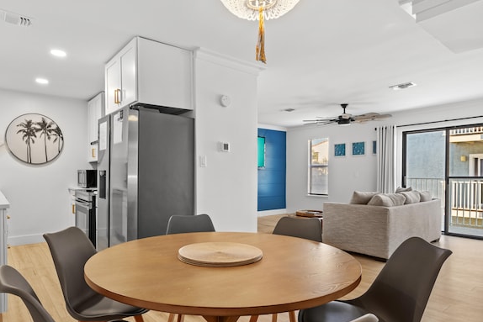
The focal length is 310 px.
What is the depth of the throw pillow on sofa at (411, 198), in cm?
473.0
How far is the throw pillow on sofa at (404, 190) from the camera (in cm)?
543.9
